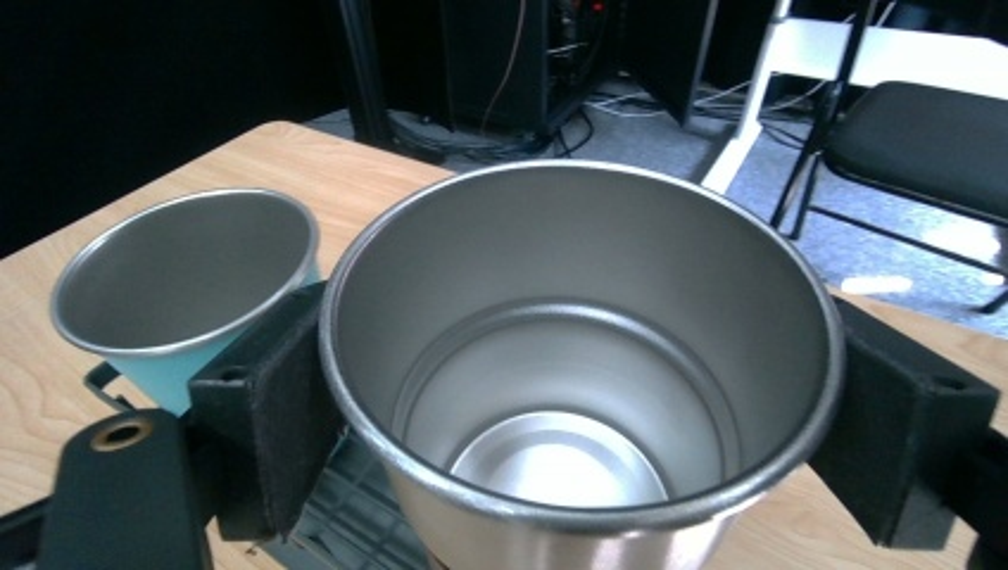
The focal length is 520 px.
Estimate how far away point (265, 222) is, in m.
0.21
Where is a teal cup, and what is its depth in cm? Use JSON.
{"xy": [177, 279], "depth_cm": 21.4}
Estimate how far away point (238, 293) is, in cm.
23.0
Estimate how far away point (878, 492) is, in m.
0.07
